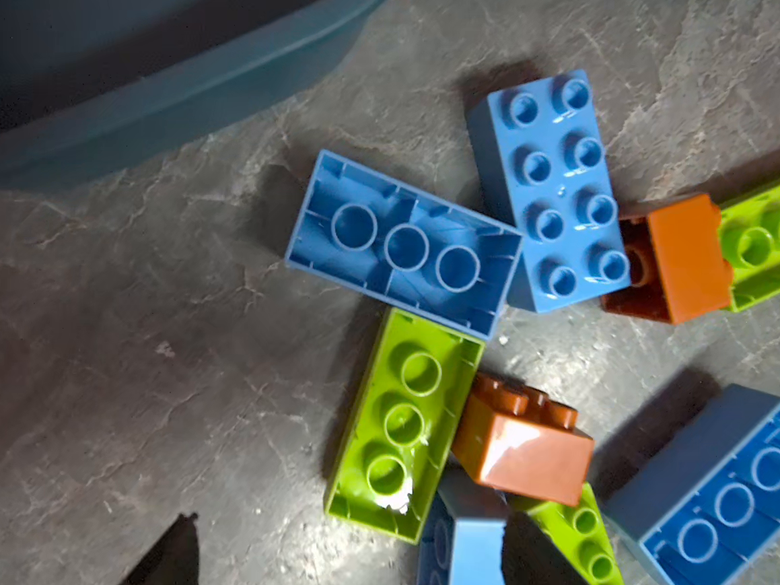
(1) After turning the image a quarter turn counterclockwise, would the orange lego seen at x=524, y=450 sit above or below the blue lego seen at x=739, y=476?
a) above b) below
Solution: b)
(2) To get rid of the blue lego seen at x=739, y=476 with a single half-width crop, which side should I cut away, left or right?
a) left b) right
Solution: b)
